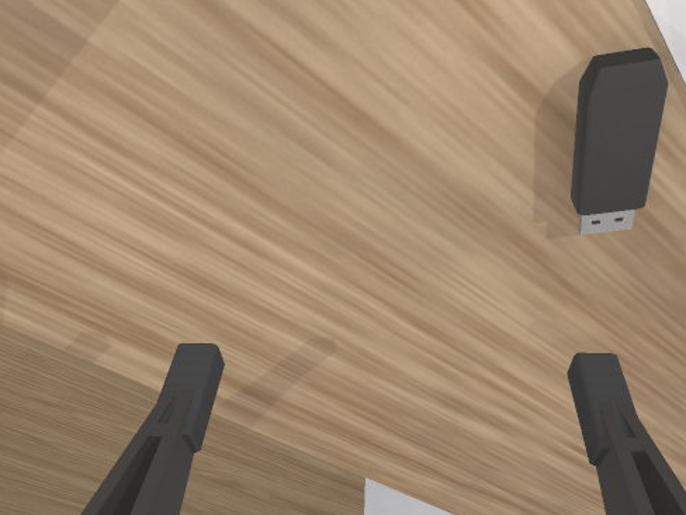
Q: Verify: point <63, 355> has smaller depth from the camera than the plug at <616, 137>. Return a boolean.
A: False
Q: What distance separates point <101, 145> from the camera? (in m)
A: 0.151
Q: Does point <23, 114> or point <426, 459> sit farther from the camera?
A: point <426, 459>
